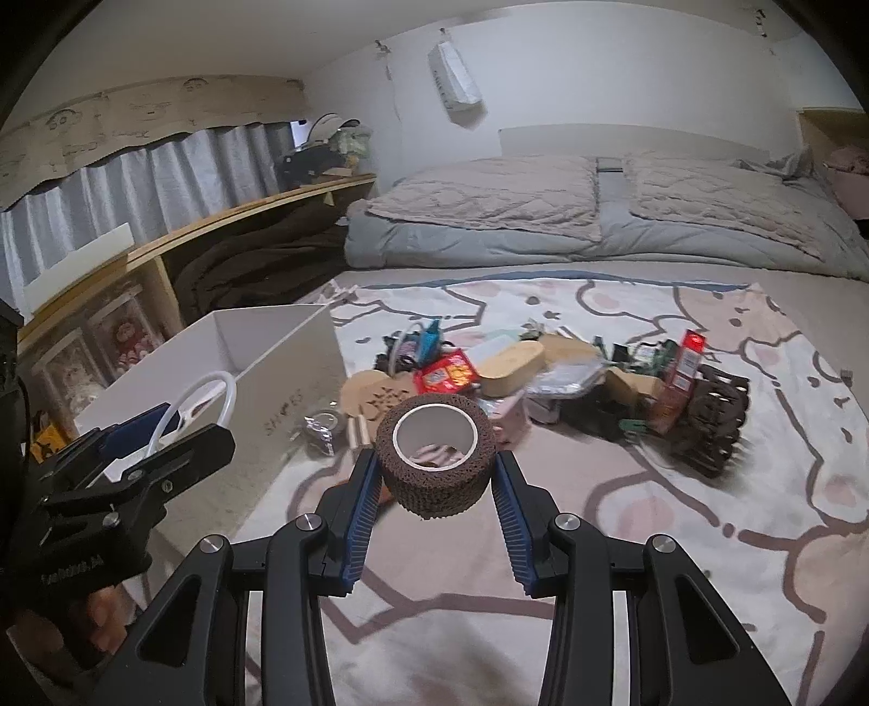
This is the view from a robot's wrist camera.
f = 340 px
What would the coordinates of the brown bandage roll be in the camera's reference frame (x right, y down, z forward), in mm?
(-4, 17, 124)
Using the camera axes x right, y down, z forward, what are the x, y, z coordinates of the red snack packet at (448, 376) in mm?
(12, 2, 362)
